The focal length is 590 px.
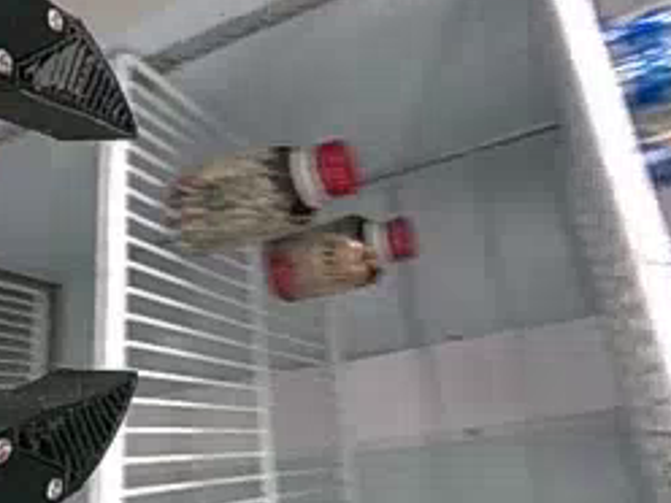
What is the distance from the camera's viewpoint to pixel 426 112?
55.1 cm

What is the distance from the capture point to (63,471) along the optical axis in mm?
138

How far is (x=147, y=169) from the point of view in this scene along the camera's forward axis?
1.433ft

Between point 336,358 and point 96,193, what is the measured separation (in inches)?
12.35

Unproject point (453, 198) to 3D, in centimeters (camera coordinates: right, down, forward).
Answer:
(13.0, -5.8, 65.0)

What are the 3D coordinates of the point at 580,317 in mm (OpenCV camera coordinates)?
(234, 63, 562)

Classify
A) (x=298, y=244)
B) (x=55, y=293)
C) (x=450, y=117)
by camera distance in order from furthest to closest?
1. (x=55, y=293)
2. (x=450, y=117)
3. (x=298, y=244)

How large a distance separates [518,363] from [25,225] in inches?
22.12

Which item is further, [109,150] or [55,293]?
[55,293]

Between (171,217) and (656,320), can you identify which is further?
(171,217)

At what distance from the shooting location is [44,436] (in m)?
0.133

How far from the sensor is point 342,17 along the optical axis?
0.424 meters

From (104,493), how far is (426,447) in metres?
0.364

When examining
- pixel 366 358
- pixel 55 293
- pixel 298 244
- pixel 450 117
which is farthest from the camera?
pixel 55 293

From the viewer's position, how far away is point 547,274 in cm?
59.2

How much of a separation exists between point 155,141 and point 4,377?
1.699ft

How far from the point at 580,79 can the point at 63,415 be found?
9.47 inches

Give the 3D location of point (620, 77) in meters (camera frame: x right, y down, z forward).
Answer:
(0.144, -0.088, 0.296)

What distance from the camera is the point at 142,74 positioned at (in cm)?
43.2

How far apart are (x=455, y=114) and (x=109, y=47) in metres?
0.311

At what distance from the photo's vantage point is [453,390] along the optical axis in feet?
1.904

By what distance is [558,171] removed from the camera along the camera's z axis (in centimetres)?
61.4

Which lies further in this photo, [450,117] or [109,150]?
[450,117]
